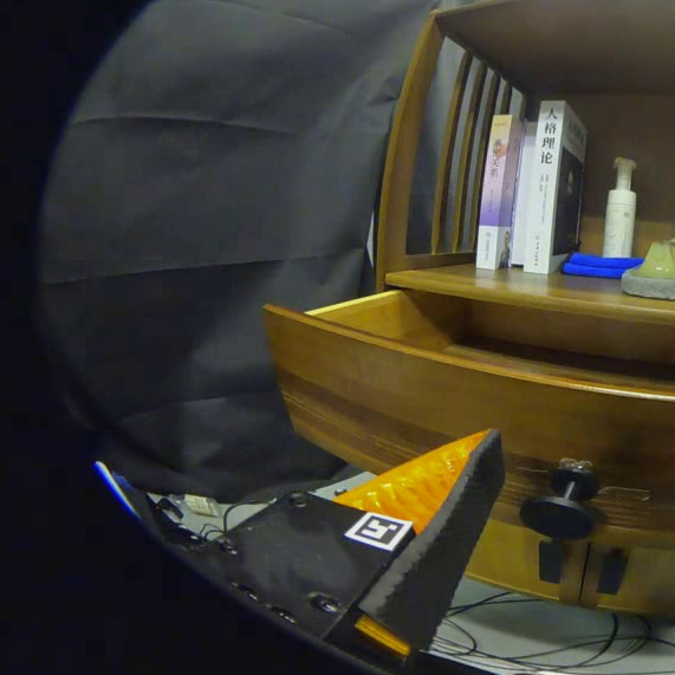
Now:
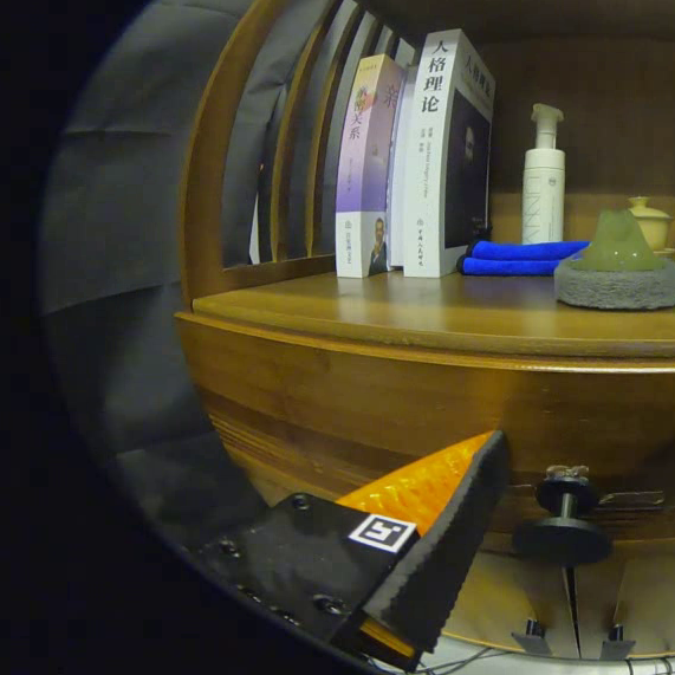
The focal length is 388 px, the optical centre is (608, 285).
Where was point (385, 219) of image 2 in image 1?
[511, 231]
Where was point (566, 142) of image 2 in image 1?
[638, 183]
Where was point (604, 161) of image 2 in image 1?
[667, 197]
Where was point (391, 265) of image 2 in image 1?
[512, 263]
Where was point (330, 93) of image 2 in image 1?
[470, 134]
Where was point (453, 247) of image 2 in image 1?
[557, 255]
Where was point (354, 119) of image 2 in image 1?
[493, 162]
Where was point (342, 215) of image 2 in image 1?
[484, 227]
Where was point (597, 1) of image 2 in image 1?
[664, 72]
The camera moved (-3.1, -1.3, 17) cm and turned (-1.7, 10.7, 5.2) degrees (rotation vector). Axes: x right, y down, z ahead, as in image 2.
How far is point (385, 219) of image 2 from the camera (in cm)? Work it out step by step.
In image 1: (511, 231)
Lens distortion: too large to triangulate
Depth ≈ 30.7 cm
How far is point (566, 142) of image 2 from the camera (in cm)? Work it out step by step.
In image 1: (638, 183)
Lens distortion: too large to triangulate
Depth ≈ 46.1 cm
